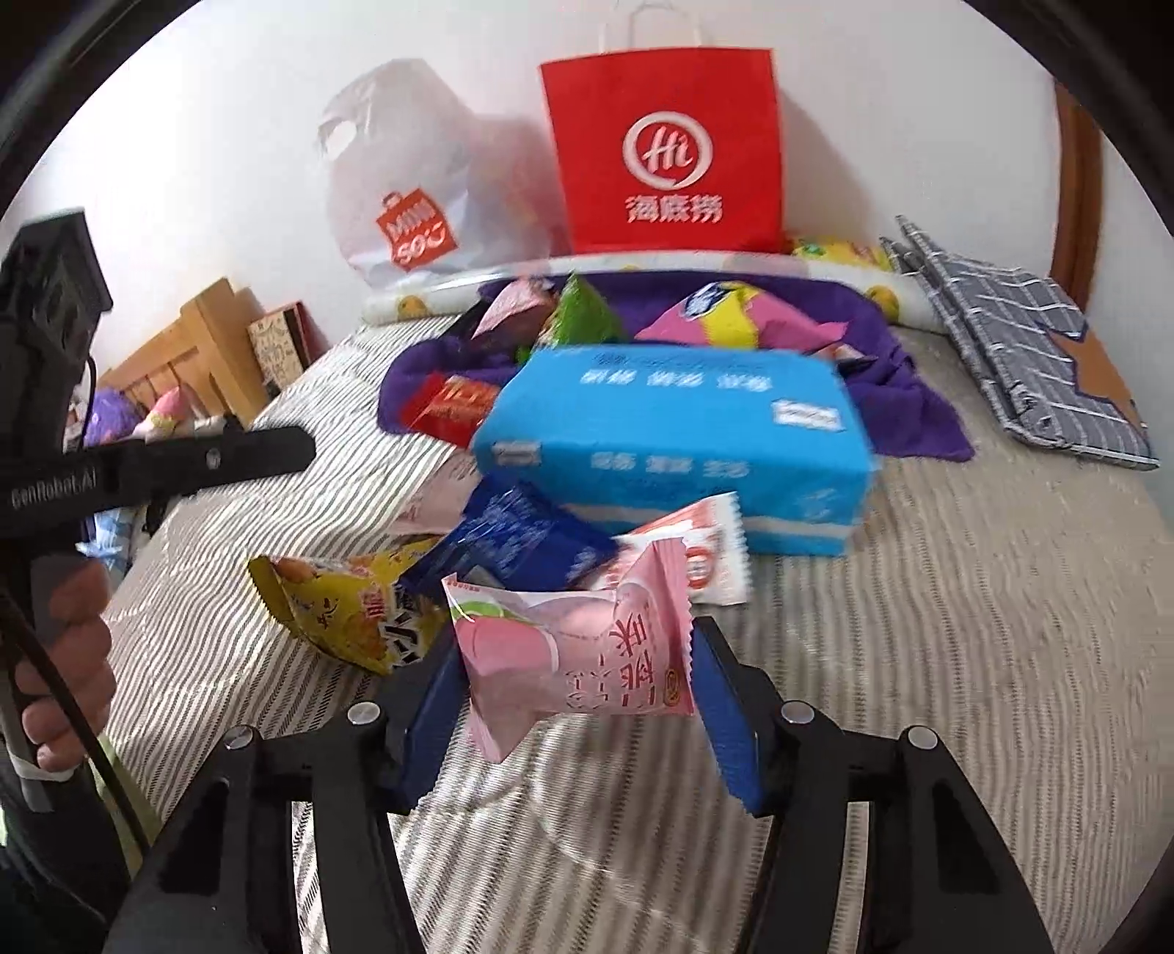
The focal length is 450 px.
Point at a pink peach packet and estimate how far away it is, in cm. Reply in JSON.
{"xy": [605, 650], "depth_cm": 9.9}
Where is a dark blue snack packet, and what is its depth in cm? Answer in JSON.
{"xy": [511, 541], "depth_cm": 14.3}
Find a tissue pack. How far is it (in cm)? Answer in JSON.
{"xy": [625, 435], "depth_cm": 16.0}
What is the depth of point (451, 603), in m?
0.10
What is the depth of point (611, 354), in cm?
20.1
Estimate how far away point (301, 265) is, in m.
0.61
